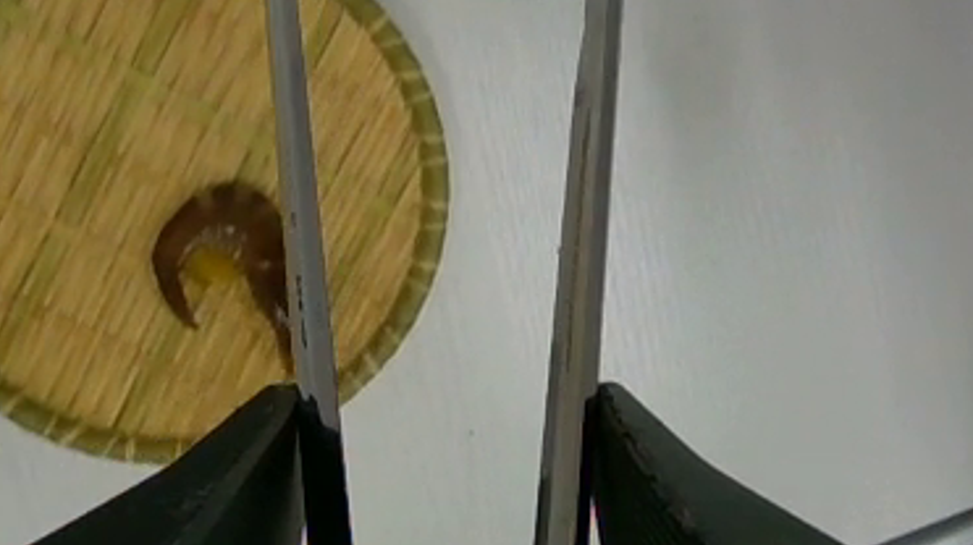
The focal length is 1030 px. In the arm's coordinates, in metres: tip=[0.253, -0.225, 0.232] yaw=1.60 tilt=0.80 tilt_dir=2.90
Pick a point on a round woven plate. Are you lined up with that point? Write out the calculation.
Round woven plate: pixel (82, 85)
Spot straight below the gripper: (289, 270)
Offset right in the image ≈ -0.064 m
Offset up in the image ≈ 0.062 m
Image right, in the arm's axes = (cos(yaw), sin(yaw)) = (cos(1.60), sin(1.60)) = (-0.029, 1.000)
Image up, in the arm's axes = (-sin(yaw), cos(yaw)) = (-1.000, -0.029)
Move = offset right × image right + offset up × image up = -0.064 × (-0.029, 1.000) + 0.062 × (-1.000, -0.029) = (-0.060, -0.066) m
Target = tip + move = (0.253, -0.225) + (-0.060, -0.066) = (0.193, -0.291) m
Distance to move = √((-0.060)² + (-0.066)²) = 0.089 m
Lined up (within 0.02 m)? 0.089 ≥ 0.02, so no
